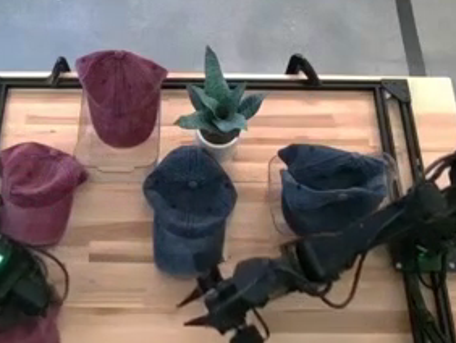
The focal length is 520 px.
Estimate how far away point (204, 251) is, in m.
0.83
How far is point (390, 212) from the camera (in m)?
0.70
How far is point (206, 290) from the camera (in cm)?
83.5
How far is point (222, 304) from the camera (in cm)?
75.9
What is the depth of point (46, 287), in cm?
80.5
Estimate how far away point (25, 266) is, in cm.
78.0
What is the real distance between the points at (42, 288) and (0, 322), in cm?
12.3
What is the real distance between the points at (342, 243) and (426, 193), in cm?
13.7
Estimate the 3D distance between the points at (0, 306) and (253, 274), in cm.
44.0
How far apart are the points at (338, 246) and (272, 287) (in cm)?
11.8
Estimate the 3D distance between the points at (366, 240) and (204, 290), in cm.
26.5
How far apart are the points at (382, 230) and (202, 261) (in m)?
0.28
